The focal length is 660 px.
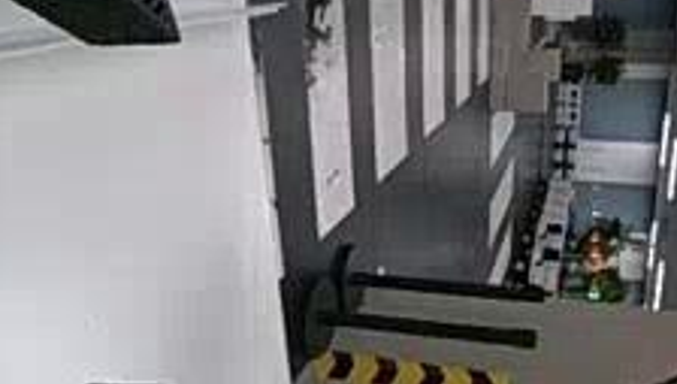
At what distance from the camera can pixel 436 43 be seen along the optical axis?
4220 millimetres

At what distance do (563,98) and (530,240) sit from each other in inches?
217.80

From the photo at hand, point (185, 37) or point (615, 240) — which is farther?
point (615, 240)

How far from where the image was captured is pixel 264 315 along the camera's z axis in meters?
0.649

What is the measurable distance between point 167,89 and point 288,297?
2.020 metres

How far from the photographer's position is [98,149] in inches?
16.87

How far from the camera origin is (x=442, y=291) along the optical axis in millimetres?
2831

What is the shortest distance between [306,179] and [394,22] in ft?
4.140

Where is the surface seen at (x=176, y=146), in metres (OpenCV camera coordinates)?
(-0.117, -0.033, 0.501)

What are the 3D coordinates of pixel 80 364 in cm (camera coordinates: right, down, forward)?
(-15.9, 10.8, 42.3)

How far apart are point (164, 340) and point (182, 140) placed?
15.0 centimetres

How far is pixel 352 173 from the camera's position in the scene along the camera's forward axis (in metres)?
2.988

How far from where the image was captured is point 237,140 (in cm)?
58.0

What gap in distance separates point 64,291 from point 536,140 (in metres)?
12.357

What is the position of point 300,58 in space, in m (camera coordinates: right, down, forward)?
(-0.127, -0.478, 2.407)

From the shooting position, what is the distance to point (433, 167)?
442.4 cm

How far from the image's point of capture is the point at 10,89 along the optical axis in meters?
0.366

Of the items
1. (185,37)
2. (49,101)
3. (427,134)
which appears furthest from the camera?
(427,134)

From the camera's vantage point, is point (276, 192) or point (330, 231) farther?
point (330, 231)

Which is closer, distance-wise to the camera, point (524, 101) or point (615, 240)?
point (524, 101)

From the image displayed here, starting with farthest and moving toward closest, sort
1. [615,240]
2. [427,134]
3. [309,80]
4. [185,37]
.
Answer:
[615,240] → [427,134] → [309,80] → [185,37]

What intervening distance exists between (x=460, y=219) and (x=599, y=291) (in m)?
5.785

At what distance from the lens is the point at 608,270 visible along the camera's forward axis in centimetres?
1017.8
